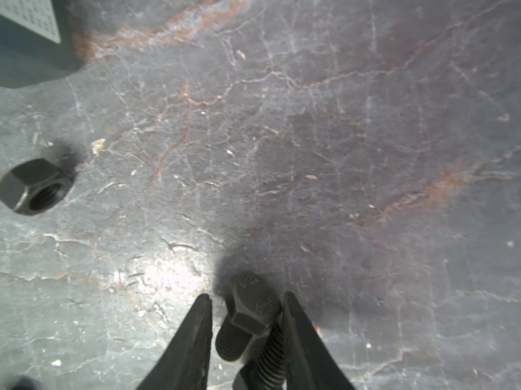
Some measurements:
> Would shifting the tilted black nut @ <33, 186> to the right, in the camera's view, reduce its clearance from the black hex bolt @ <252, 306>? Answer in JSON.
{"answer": "yes"}
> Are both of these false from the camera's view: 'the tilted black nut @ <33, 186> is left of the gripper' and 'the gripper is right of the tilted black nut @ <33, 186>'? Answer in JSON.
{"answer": "no"}
